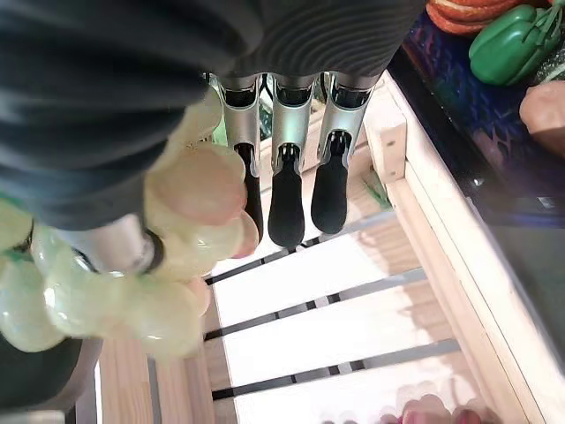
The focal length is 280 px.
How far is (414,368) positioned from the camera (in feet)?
0.963

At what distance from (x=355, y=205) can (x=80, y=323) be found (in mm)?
332

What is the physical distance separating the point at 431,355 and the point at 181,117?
33.6 cm

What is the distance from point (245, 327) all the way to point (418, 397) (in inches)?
8.44

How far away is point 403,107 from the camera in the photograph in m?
0.228

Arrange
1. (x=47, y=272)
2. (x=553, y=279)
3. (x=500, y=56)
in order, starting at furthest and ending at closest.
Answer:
(x=500, y=56)
(x=553, y=279)
(x=47, y=272)

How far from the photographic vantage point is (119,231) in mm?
69

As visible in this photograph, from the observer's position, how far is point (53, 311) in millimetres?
77

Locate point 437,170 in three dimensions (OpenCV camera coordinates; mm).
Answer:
(134, -43, 224)

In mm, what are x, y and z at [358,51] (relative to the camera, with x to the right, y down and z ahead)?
(27, -52, 84)

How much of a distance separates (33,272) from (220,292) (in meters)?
0.344

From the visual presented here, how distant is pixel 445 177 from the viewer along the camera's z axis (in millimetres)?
216

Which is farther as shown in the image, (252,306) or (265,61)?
(252,306)

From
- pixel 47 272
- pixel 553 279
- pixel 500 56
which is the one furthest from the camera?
pixel 500 56

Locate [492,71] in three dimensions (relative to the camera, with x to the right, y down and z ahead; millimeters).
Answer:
(245, -169, 305)

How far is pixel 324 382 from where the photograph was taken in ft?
1.075

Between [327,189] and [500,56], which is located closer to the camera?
[327,189]

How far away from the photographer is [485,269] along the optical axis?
20.6 cm

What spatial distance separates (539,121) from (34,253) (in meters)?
0.399

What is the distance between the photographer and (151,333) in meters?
0.088

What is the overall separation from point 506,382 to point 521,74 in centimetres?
30.6

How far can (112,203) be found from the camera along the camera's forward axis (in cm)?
6.1
